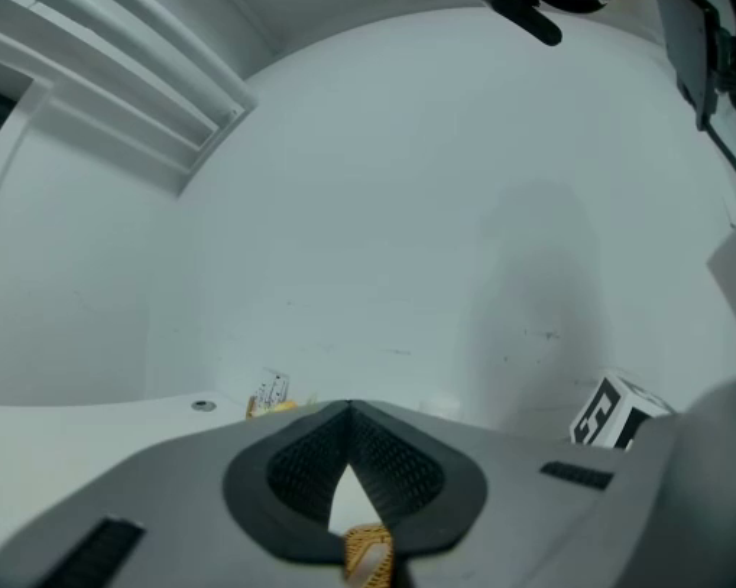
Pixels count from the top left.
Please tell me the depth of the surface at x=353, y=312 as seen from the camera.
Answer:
Around 17.5 in
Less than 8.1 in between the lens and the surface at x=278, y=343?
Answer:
No
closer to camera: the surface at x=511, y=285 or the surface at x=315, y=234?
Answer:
The surface at x=511, y=285
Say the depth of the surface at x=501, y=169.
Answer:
Around 15.4 in
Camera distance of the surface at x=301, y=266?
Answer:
Around 20.0 in
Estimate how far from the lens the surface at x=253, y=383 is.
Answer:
Around 19.5 in
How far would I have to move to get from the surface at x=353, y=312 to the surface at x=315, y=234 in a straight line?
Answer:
Around 8.6 in
